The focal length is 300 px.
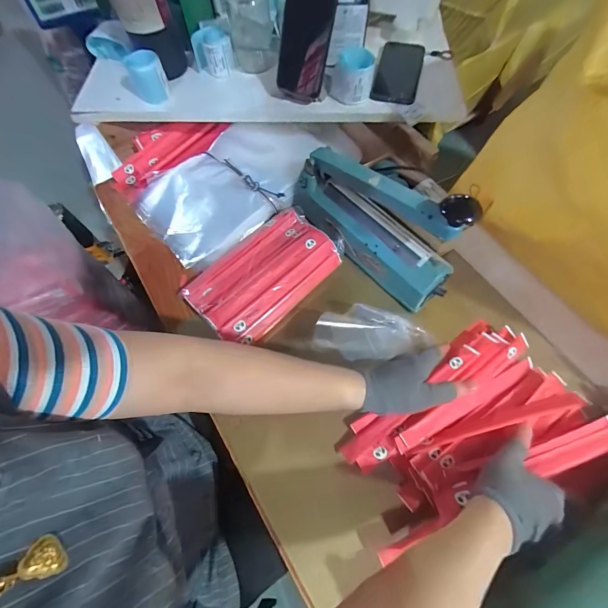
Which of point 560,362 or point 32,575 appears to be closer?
point 32,575

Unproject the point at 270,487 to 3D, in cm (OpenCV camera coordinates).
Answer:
(-4.6, 25.3, 41.1)

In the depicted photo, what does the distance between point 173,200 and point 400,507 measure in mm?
597

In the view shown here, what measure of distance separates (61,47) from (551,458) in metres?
1.96

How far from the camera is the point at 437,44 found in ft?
1.79

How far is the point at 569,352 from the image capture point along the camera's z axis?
0.44m

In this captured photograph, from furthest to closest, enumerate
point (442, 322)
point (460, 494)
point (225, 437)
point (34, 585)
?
point (442, 322) → point (225, 437) → point (460, 494) → point (34, 585)

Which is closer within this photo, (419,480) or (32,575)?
(32,575)

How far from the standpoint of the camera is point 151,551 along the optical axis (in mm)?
228

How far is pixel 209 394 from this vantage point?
302mm

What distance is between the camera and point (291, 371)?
32.3 cm

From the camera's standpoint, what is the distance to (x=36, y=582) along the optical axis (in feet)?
0.54

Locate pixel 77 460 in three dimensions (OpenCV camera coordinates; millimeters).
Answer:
(-149, 103, 197)

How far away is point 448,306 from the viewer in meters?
0.53

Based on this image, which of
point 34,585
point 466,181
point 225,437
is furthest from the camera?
point 466,181

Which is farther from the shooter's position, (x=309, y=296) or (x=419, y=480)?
(x=309, y=296)

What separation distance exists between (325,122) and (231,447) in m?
0.56

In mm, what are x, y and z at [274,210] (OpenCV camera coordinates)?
(-55, -172, 549)

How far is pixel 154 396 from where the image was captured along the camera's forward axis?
0.916ft

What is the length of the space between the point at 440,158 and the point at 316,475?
1.53 m

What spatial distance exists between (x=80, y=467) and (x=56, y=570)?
0.05 meters

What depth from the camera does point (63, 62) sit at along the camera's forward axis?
1.25 meters

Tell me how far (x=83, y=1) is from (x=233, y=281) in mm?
1173
